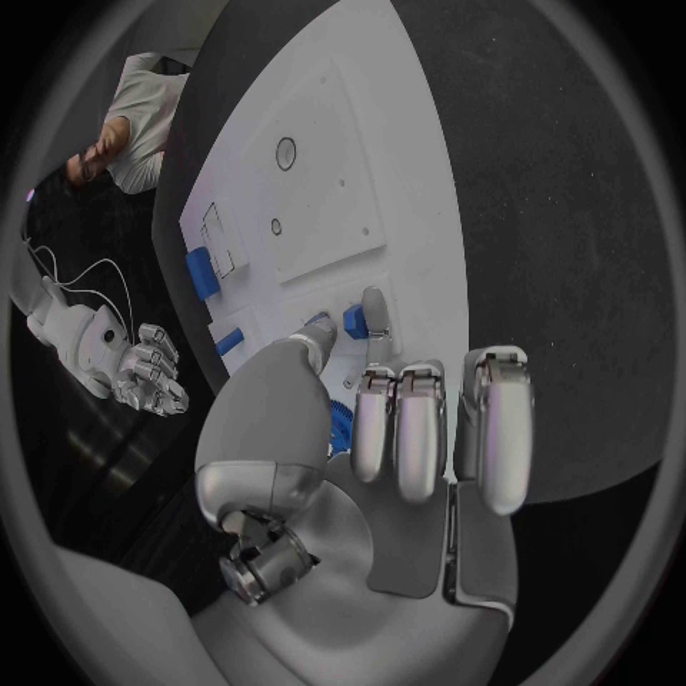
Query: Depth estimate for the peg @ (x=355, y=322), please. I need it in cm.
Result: Close to 13.2 cm.
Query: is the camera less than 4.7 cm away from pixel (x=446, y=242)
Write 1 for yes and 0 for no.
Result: 0
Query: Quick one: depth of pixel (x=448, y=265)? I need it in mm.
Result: Looks like 107 mm.
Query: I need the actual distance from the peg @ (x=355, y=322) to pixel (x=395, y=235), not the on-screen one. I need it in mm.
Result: About 54 mm.
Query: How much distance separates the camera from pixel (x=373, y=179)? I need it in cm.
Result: Roughly 10.4 cm from the viewpoint.
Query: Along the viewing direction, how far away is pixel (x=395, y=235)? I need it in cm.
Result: Around 11.4 cm.
